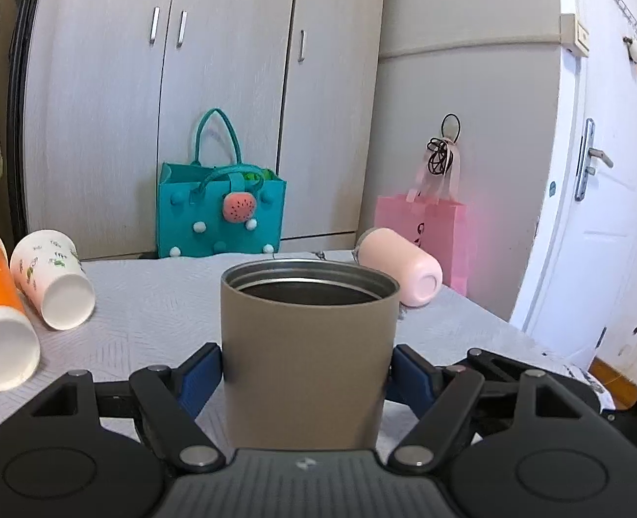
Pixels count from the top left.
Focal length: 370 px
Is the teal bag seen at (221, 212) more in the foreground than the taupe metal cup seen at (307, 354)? No.
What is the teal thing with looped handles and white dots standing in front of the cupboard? It is a teal handbag.
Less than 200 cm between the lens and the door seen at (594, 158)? Yes.
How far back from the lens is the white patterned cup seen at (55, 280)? 22.2 cm.
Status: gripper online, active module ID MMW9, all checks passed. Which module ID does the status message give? MMW9
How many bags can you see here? There are two bags in view.
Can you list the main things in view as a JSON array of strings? ["taupe metal cup", "teal bag", "pink bag", "pink cup", "white patterned cup", "orange cup", "table", "cupboard", "white door", "black gripper"]
